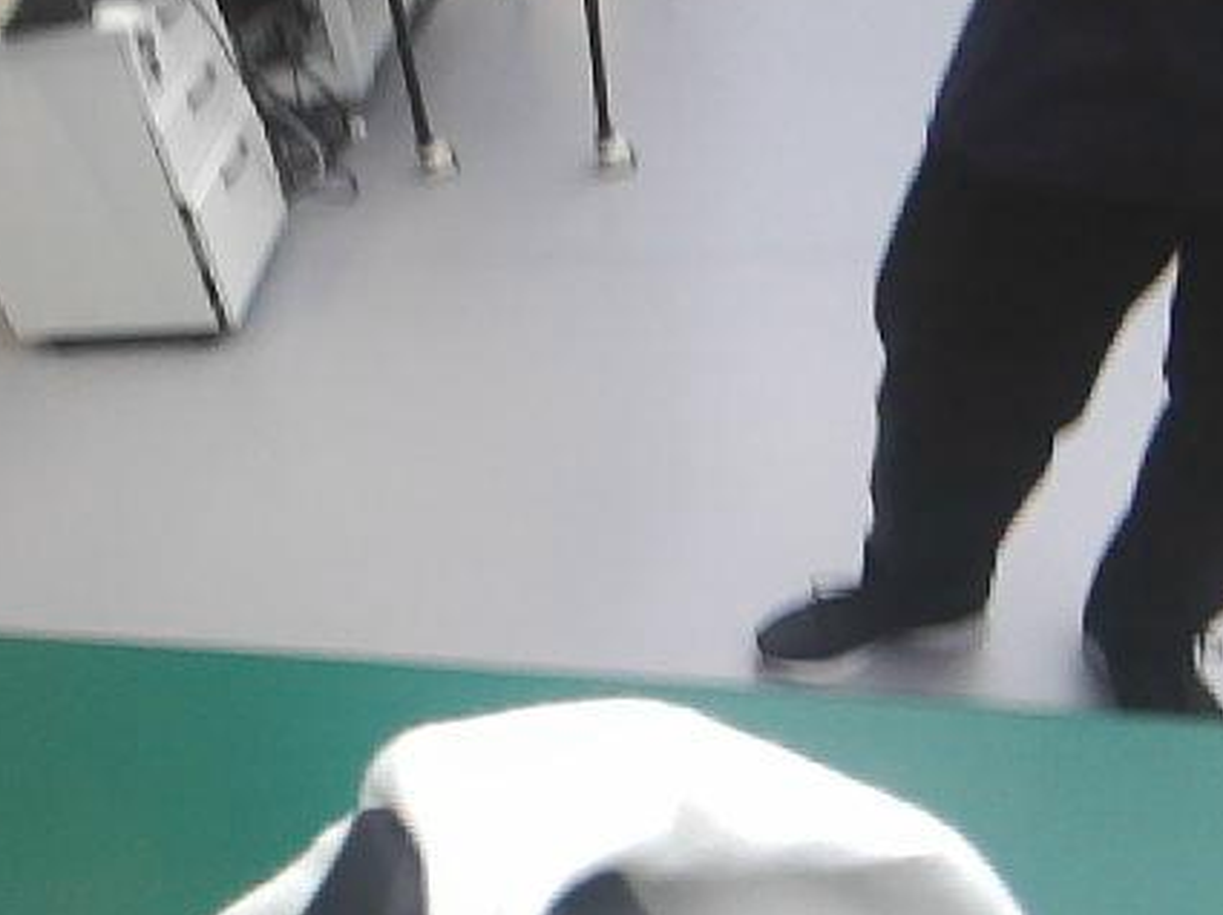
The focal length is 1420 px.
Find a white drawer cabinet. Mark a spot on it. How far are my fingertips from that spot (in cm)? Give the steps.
Where the fingertips would meet: at (472, 910), depth: about 12.2 cm
White drawer cabinet: at (102, 156), depth: about 224.5 cm
Ahead = object depth - fingertip depth = 224.5 - 12.2 = 212.3 cm
Right of the fingertips: about -55.9 cm
Down from the fingertips: about -63.1 cm
Total distance = sqrt(ahead^2 + right^2 + down^2) = sqrt(212.3^2 + (-55.9)^2 + (-63.1)^2) = 228.4 cm
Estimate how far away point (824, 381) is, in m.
2.10
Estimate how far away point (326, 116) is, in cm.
293.9
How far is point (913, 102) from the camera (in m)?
2.69
